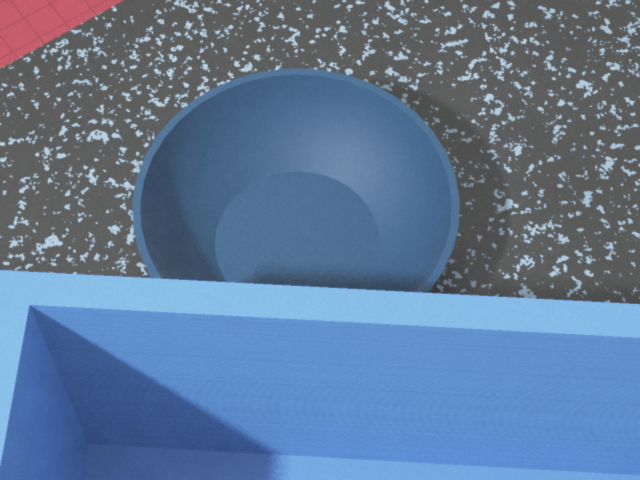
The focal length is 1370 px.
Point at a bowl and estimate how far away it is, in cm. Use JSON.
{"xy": [297, 188], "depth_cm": 55.6}
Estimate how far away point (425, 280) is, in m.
0.505
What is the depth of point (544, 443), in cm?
47.7
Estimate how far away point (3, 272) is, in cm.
40.8
